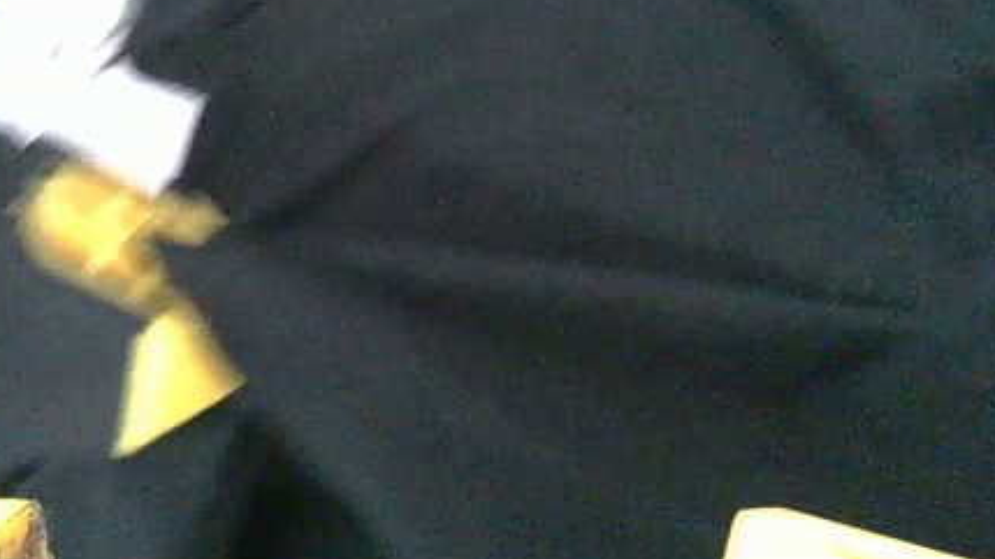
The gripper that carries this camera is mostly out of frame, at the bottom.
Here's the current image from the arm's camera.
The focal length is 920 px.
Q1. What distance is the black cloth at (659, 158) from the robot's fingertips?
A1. ~32.7 cm.

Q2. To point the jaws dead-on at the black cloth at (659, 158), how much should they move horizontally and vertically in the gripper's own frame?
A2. Right: 11.9 cm; down: 7.9 cm.

